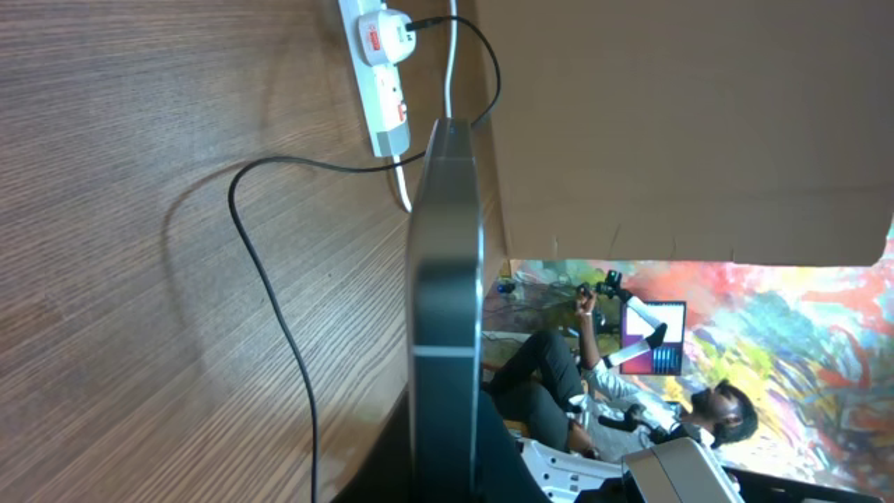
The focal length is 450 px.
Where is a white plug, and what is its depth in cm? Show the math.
Location: (389, 42)
Endpoints: (362, 41), (410, 32)
Size in the image = √((410 - 362)² + (41 - 32)²) = 49 px
Physical size ≈ 5.1 cm
Depth = focal length · physical size / size in the image = 450 · 5.1 / 49 = 46.8 cm
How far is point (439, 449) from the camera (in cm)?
6.4
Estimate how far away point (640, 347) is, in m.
2.46
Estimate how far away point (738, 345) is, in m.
2.44
